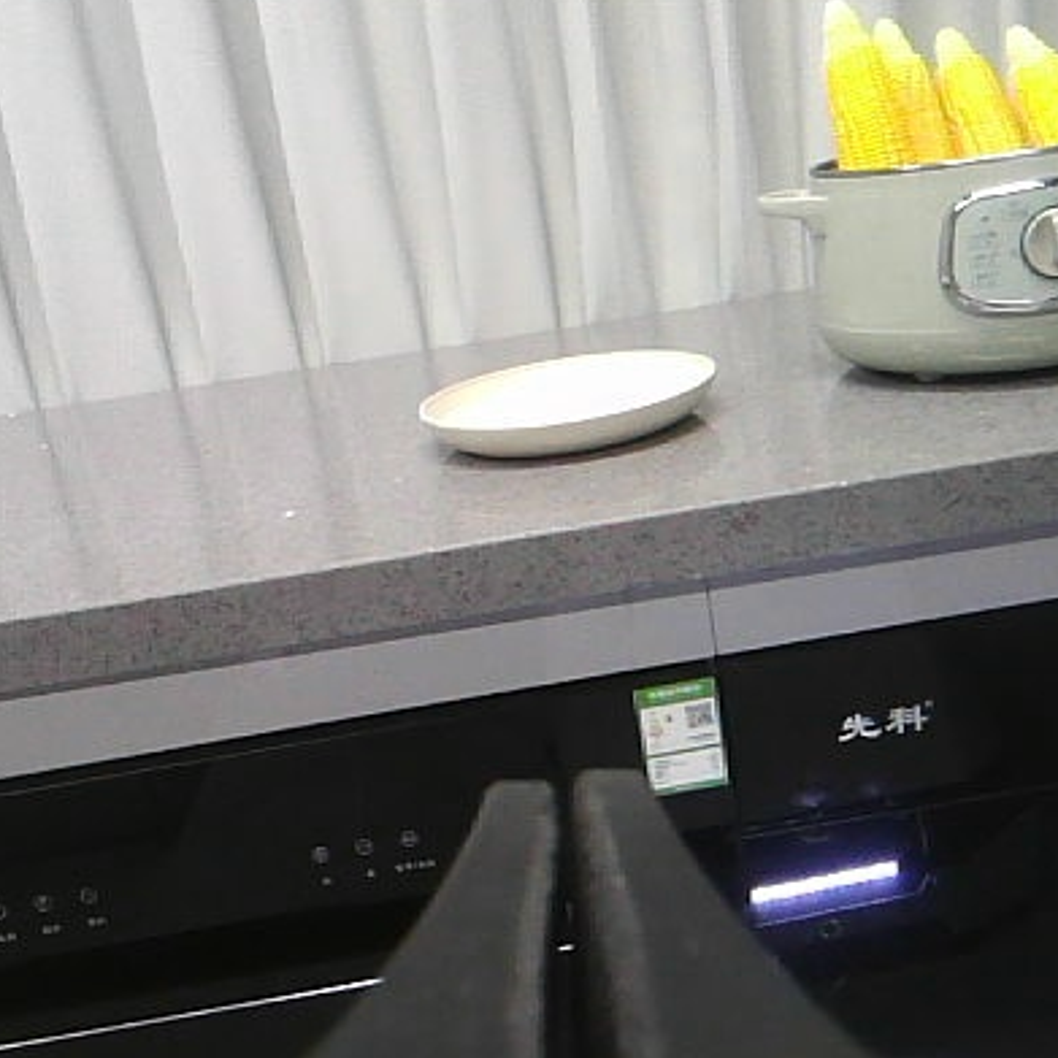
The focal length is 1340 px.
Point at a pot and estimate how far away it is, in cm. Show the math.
Pixel: (1026, 261)
Endpoints: (1002, 155), (1037, 366)
Span in the image = sqrt((1037 - 1002)^2 + (366 - 155)^2) = 214 px
Physical span ≈ 12.4 cm
Depth = focal length * physical span / span in the image = 1340 * 12.4 / 214 = 77.6 cm
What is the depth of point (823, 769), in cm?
75.4
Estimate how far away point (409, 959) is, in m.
0.087
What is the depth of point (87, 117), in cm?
123.3
